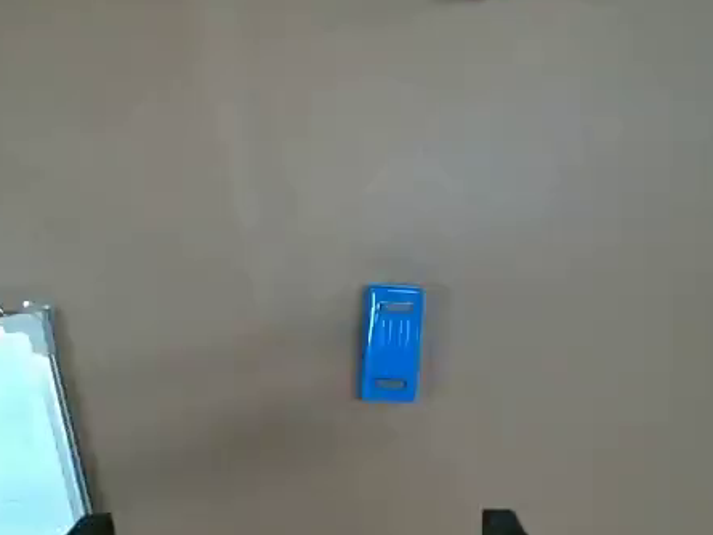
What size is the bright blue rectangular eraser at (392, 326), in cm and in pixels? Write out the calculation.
Real size: about 10.7 cm
Edge pixels: (389, 400), (394, 285)
Apparent size = sqrt((394 - 389)^2 + (400 - 285)^2) = 115 px
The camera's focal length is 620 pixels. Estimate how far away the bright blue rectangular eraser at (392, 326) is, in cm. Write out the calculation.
Depth = focal length * real size / apparent size = 620 * 10.7 / 115 = 57.7 cm
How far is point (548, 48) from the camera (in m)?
0.58
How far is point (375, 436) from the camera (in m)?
0.62
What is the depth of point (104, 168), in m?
0.60
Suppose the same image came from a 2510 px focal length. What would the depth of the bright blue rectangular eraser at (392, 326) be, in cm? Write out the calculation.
Depth = focal length * real size / apparent size = 2510 * 10.7 / 115 = 233.5 cm
